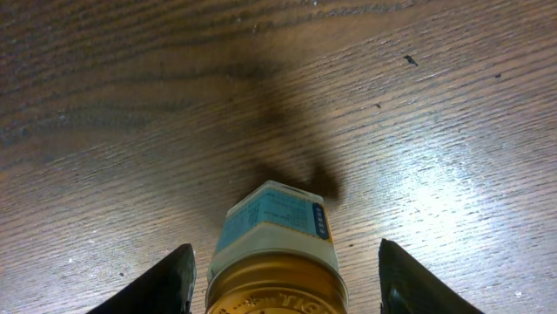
Could you estimate how far the blue-and-white label at (275,208) is from the camera?
0.092 m

tool tip to the small bottle at (273,276), distance please
0.026 m

What is the up/down distance the TCP must travel in the tool frame to align with the blue-and-white label at (275,208)?
up by 0.018 m

